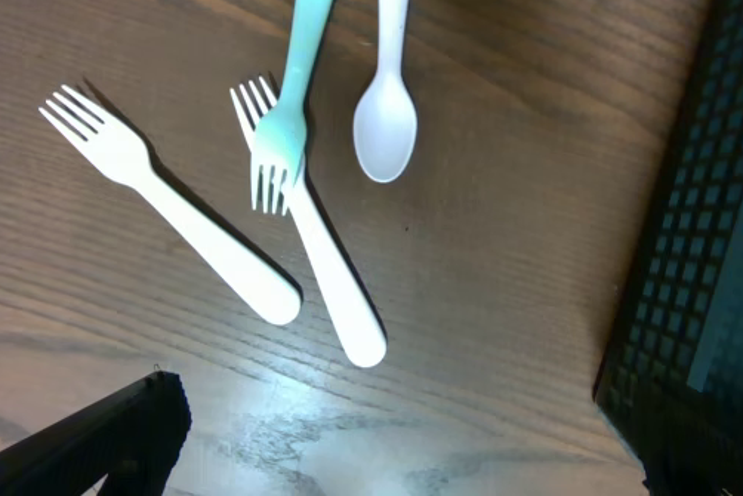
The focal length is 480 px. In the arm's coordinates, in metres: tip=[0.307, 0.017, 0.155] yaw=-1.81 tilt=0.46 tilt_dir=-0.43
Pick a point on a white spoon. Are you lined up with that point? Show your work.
White spoon: at (387, 116)
Spot straight below the gripper: (373, 291)
Gap right in the image ≈ 0.006 m
Gap up in the image ≈ 0.093 m
Image right, in the arm's axes = (cos(yaw), sin(yaw)) = (cos(-1.81), sin(-1.81)) = (-0.237, -0.972)
Image up, in the arm's axes = (-sin(yaw), cos(yaw)) = (0.972, -0.237)
Move = gap right · image right + gap up · image up = 0.006 · (-0.237, -0.972) + 0.093 · (0.972, -0.237) = (0.089, -0.028) m
Target = tip + move = (0.307, 0.017) + (0.089, -0.028) = (0.396, -0.011) m
Length of the move = √(0.089² + (-0.028)²) = 0.093 m
Lined up (within 0.02 m)? 0.093 ≥ 0.02, so no
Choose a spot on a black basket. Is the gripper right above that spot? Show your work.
Black basket: at (734, 387)
Spot straight below the gripper: (373, 291)
Gap right in the image ≈ 0.209 m
Gap up in the image ≈ -0.056 m
Image right, in the arm's axes = (cos(yaw), sin(yaw)) = (cos(-1.81), sin(-1.81)) = (-0.237, -0.972)
Image up, in the arm's axes = (-sin(yaw), cos(yaw)) = (0.972, -0.237)
Move = gap right · image right + gap up · image up = 0.209 · (-0.237, -0.972) + (-0.056) · (0.972, -0.237) = (-0.104, -0.190) m
Target = tip + move = (0.307, 0.017) + (-0.104, -0.190) = (0.203, -0.173) m
Length of the move = √((-0.104)² + (-0.190)²) = 0.217 m
Lined up (within 0.02 m)? 0.217 ≥ 0.02, so no
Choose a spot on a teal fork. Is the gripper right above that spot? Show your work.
Teal fork: at (274, 160)
Spot straight below the gripper: (373, 291)
Gap right in the image ≈ -0.051 m
Gap up in the image ≈ 0.068 m
Image right, in the arm's axes = (cos(yaw), sin(yaw)) = (cos(-1.81), sin(-1.81)) = (-0.237, -0.972)
Image up, in the arm's axes = (-sin(yaw), cos(yaw)) = (0.972, -0.237)
Move = gap right · image right + gap up · image up = -0.051 · (-0.237, -0.972) + 0.068 · (0.972, -0.237) = (0.078, 0.033) m
Target = tip + move = (0.307, 0.017) + (0.078, 0.033) = (0.385, 0.050) m
Length of the move = √(0.078² + 0.033²) = 0.085 m
Lined up (within 0.02 m)? 0.085 ≥ 0.02, so no
